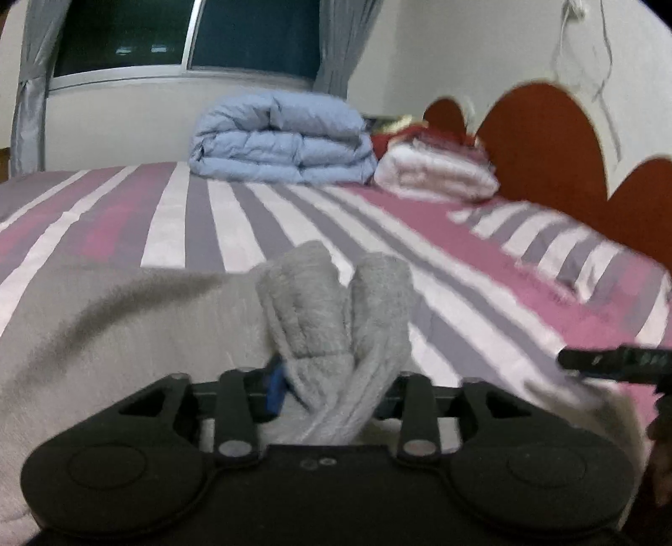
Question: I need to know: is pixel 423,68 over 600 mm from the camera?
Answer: yes

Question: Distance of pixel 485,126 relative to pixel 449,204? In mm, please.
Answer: 513 mm

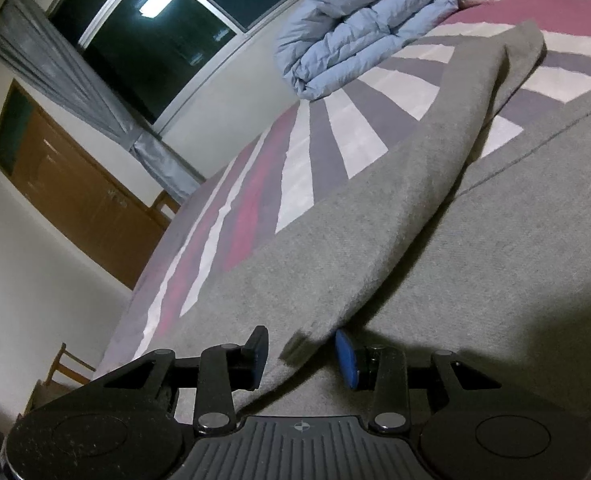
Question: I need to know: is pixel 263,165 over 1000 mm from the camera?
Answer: no

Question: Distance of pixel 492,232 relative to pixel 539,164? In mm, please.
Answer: 62 mm

